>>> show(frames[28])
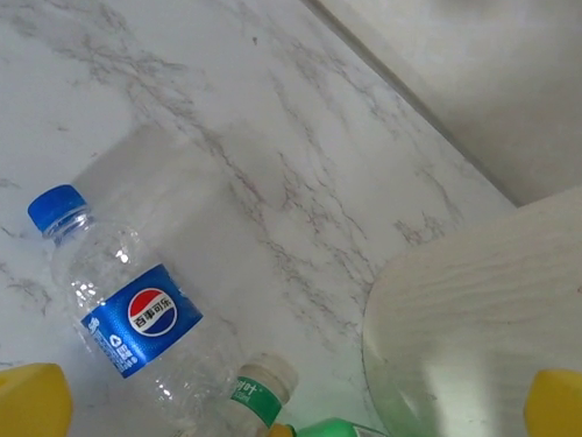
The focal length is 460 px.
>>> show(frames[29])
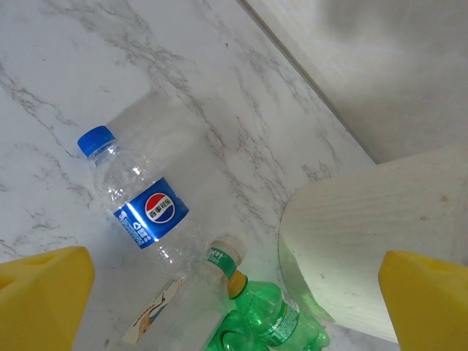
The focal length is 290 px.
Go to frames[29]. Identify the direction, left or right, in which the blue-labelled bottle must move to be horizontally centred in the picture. right
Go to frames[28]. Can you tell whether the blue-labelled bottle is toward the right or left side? left
